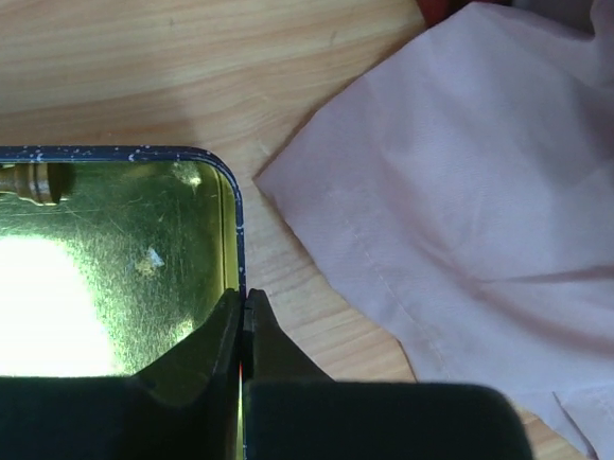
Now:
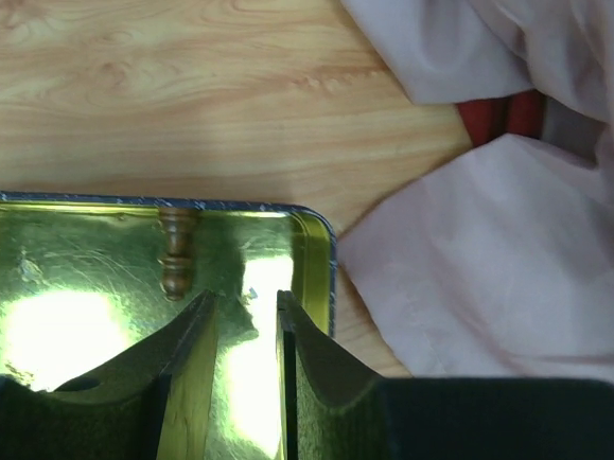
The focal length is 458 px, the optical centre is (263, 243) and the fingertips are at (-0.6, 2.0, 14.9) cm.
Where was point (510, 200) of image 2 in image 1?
[476, 93]
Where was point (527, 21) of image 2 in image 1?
out of view
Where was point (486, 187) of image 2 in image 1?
[446, 78]
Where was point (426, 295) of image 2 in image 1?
[379, 226]
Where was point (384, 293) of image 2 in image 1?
[327, 230]
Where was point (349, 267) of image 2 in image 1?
[280, 203]
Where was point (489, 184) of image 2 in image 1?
[449, 75]
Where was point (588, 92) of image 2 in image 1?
out of view
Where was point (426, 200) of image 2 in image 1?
[372, 104]
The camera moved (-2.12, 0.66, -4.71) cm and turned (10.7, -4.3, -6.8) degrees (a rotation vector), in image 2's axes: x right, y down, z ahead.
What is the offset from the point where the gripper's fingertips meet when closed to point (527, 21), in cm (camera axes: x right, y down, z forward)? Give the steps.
Same point in image 1: out of view, so can't triangulate
Depth by eye: about 16.6 cm
Right of the camera = (x - centre x) * depth / focal length = (527 - 263) * 16.6 / 458 = 9.6 cm
Down from the camera = (y - centre y) * depth / focal length = (21 - 243) * 16.6 / 458 = -8.0 cm
Offset = (right, down, depth) - fingertips = (9.6, -8.0, 16.6) - (-0.6, 2.0, 14.9) = (10.2, -10.0, 1.7) cm
Is that point where the fingertips would close? no
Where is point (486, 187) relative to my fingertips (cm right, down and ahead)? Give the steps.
Same point in image 1: (446, 78)
Lens distortion: small
Without the rotation = (446, 78) rotated by (-10.7, 4.3, 6.8) degrees = (491, 190)
Parallax in x = 491 - 486 = 5 px, too small to triangulate
Depth by eye: about 22.1 cm
Right of the camera = (x - centre x) * depth / focal length = (486 - 263) * 22.1 / 458 = 10.8 cm
Down from the camera = (y - centre y) * depth / focal length = (187 - 243) * 22.1 / 458 = -2.7 cm
Offset = (right, down, depth) - fingertips = (10.8, -2.7, 22.1) - (-0.6, 2.0, 14.9) = (11.4, -4.7, 7.2) cm
Is that point where the fingertips would close? no
